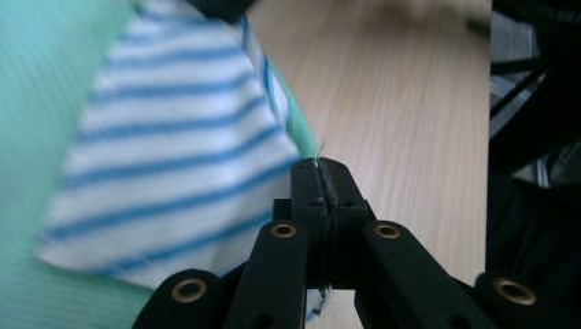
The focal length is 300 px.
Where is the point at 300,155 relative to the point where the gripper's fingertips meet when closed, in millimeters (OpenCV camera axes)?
(-5, -12, 36)

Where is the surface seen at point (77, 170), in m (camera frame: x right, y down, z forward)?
(-0.091, 0.003, 0.125)

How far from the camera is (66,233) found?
0.382 ft

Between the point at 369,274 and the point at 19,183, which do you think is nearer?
the point at 369,274

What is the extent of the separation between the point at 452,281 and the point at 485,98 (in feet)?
0.661

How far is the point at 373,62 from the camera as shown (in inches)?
7.59

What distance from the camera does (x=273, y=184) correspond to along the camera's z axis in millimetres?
133

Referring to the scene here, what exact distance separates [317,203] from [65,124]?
122mm

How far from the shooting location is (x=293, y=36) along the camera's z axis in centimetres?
18.4

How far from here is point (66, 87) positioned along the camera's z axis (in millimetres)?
137

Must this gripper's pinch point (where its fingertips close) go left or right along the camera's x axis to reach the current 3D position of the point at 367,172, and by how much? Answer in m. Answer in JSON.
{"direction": "right", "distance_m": 0.032}

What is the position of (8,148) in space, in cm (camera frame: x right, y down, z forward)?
(-11.6, -0.7, 12.2)

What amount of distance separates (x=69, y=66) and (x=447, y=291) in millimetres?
175

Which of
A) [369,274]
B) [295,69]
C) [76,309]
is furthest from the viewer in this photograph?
[295,69]

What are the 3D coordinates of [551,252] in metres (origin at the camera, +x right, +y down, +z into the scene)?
(0.228, 0.077, 0.258)

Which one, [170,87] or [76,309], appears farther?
[170,87]

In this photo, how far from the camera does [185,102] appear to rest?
0.490ft

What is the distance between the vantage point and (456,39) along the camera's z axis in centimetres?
22.3

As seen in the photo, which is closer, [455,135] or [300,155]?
[300,155]

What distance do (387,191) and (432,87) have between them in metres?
0.087

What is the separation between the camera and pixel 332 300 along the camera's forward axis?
0.437ft

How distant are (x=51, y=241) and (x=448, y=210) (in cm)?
18.9

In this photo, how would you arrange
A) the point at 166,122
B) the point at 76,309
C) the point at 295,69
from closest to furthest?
1. the point at 76,309
2. the point at 166,122
3. the point at 295,69

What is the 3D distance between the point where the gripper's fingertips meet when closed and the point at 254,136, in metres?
0.049

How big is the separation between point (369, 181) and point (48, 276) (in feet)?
0.477

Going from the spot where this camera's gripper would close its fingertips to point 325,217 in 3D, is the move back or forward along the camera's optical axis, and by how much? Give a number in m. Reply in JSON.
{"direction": "back", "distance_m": 0.034}

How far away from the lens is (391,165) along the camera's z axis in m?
0.168
